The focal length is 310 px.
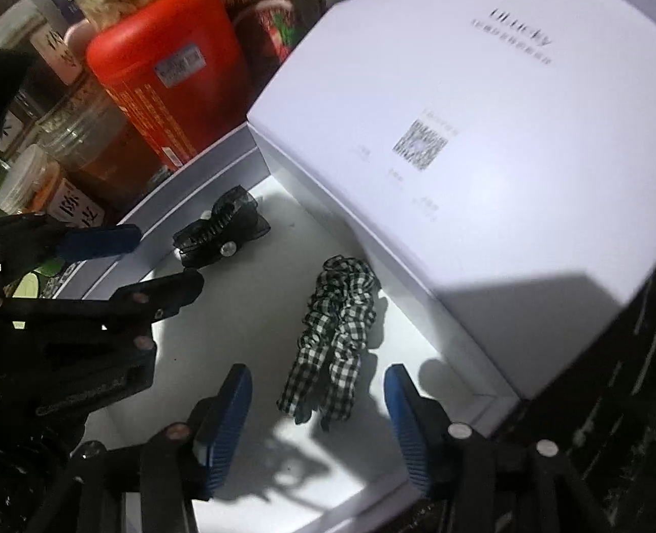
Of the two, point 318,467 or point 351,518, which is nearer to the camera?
point 351,518

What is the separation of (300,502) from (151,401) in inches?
4.64

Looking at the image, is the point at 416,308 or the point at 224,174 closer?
the point at 416,308

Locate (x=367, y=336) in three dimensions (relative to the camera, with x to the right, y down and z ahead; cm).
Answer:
(2.0, 3.5, 15.5)

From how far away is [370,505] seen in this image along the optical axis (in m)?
0.121

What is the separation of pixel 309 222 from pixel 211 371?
11.4 centimetres

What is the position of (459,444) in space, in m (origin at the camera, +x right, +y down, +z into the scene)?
(0.035, 0.047, 0.068)

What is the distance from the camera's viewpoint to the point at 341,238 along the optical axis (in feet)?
0.605

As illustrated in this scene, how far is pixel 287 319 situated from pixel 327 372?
0.043 metres

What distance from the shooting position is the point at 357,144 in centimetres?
13.6

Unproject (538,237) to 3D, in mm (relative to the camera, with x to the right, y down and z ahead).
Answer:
(79, -12, 98)

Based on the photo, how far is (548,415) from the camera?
0.454 feet

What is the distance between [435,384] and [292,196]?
0.152 metres

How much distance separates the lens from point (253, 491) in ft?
0.473

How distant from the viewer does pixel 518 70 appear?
94 mm

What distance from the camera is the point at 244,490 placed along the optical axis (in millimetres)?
145

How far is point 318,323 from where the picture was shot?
0.152m

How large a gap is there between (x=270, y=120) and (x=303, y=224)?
7.1 cm

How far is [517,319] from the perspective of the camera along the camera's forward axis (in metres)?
0.103

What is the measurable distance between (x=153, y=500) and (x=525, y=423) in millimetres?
187

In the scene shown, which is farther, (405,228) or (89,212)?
(89,212)

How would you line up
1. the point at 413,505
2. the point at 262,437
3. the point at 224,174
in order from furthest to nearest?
the point at 224,174 → the point at 262,437 → the point at 413,505

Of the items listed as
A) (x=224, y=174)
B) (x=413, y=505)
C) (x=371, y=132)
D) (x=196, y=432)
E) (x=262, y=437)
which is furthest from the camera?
(x=224, y=174)
